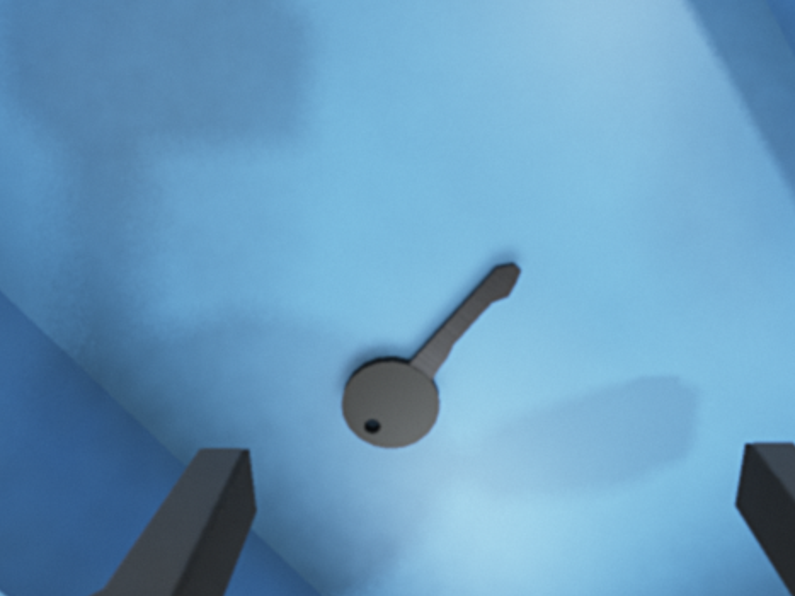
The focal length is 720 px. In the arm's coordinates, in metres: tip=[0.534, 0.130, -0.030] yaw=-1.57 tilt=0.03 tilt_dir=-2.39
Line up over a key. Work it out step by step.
Key: at (411, 380)
Where the gripper would land: (482, 385)
Gap right in the image: about -0.016 m
Gap up in the image: about 0.003 m
Image right, in the arm's axes = (cos(yaw), sin(yaw)) = (cos(-1.57), sin(-1.57)) = (0.001, -1.000)
Image up, in the arm's axes = (-sin(yaw), cos(yaw)) = (1.000, 0.001)
Move = gap right * image right + gap up * image up = -0.016 * (0.001, -1.000) + 0.003 * (1.000, 0.001) = (0.003, 0.016) m
Target = tip + move = (0.534, 0.130) + (0.003, 0.016) = (0.537, 0.146) m
Length of the move = sqrt(0.003^2 + 0.016^2) = 0.016 m
Already lined up (within 0.02 m)? 0.016 < 0.02, so yes
